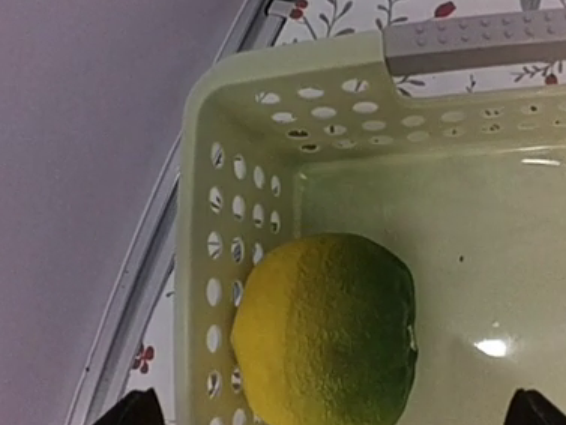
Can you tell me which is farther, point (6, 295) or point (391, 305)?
point (6, 295)

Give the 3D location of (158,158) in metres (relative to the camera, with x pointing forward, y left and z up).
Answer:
(0.287, 0.072, 0.030)

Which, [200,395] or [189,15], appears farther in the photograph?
[189,15]

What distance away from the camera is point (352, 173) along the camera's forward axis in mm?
220

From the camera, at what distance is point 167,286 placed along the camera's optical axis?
24.9 centimetres

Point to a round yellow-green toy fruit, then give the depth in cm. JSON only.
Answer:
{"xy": [325, 337], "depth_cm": 14.5}

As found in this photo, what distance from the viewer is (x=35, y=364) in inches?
10.09

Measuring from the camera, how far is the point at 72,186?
0.244 meters

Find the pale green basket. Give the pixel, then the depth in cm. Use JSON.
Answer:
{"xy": [517, 39], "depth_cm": 12.7}

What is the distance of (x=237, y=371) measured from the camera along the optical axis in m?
0.164

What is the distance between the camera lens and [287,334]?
0.485 feet

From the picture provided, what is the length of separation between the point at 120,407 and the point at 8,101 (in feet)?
0.520

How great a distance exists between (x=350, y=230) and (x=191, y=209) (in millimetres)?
84

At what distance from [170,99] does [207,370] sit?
0.574ft

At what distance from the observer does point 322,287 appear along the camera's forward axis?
15.1cm

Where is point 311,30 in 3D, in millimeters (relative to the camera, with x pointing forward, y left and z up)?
(245, -14, 91)

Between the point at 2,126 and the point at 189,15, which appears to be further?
the point at 189,15

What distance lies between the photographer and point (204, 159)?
0.160 metres

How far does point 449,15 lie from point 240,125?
0.388 ft
